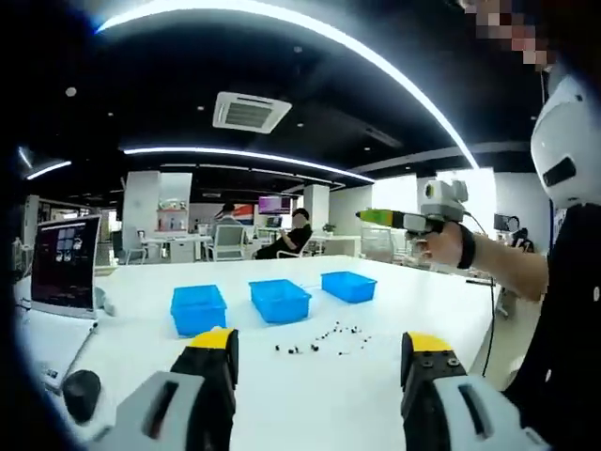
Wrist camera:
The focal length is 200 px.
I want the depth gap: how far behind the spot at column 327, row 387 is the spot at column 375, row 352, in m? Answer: 0.09m
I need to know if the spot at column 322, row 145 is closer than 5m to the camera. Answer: Yes
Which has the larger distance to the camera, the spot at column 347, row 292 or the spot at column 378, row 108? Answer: The spot at column 378, row 108
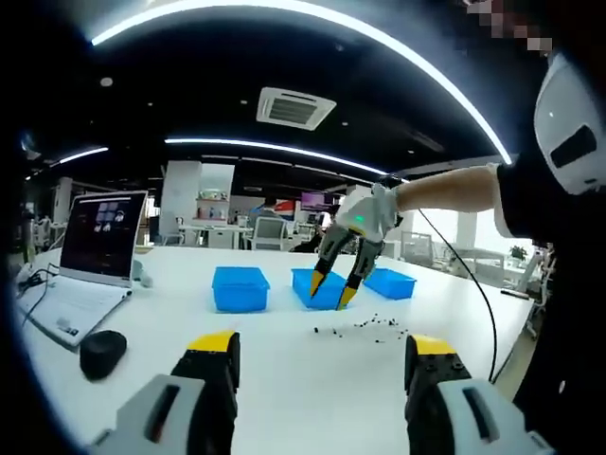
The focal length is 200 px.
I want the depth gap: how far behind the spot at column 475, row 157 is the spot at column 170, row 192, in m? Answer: 1.30m
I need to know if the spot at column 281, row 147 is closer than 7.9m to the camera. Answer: Yes
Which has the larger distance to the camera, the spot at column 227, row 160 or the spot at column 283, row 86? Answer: The spot at column 227, row 160
